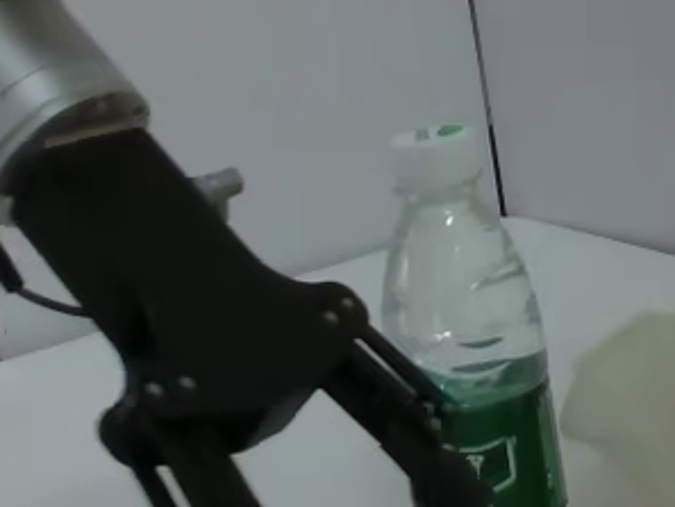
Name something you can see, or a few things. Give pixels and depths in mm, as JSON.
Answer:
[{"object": "bottle", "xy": [476, 399], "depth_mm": 495}]

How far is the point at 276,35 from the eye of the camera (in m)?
0.978

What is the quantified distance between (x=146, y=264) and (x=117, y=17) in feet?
1.883

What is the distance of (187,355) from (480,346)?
14.9 cm

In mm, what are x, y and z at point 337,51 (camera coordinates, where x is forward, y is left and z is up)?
(999, 0, 148)

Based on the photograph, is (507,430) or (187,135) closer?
(507,430)

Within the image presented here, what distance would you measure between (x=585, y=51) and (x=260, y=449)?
38.7 cm

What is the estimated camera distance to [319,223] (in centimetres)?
102.0

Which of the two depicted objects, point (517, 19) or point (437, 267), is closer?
point (437, 267)

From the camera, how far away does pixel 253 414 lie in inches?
14.95

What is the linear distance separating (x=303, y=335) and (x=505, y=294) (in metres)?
0.125

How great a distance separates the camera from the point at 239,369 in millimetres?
380

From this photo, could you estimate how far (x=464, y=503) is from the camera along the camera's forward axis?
0.421 m

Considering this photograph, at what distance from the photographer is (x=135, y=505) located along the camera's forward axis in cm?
66.6

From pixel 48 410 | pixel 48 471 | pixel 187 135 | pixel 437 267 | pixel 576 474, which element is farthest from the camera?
pixel 187 135

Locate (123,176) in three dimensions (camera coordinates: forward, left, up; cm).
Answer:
(40.2, 6.3, 2.3)

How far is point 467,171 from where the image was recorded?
48.9cm

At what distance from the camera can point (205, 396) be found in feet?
1.224
